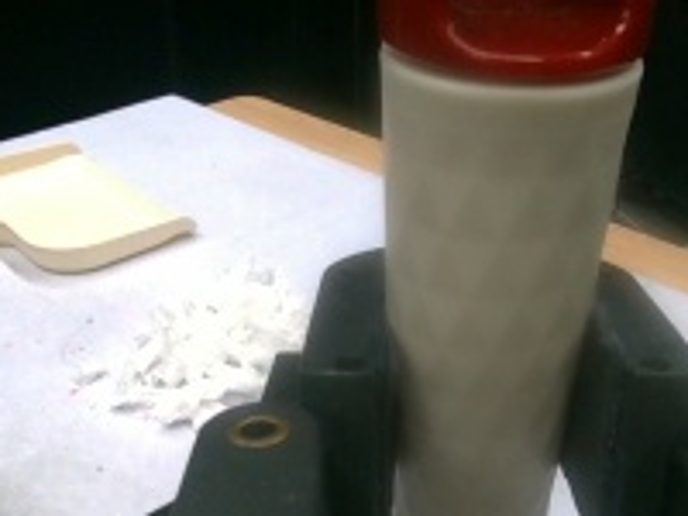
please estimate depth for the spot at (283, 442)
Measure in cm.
7 cm
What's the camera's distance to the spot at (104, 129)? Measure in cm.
70 cm
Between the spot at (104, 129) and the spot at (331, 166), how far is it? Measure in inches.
9 in
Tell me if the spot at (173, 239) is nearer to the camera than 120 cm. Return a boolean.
true
